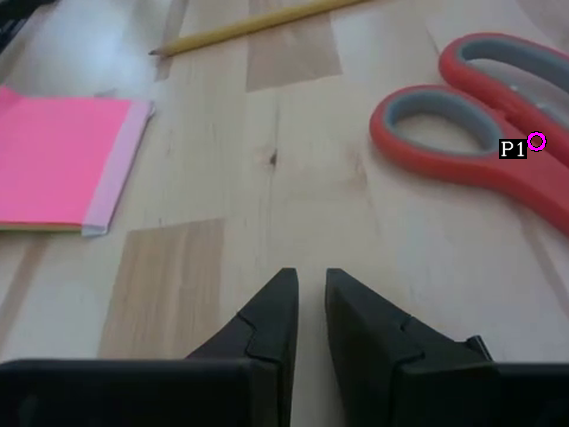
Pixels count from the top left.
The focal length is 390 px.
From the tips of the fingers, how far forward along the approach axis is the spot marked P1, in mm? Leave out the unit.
28
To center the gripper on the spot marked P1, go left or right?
right
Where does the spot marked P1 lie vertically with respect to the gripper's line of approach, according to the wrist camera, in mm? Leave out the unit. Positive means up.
35
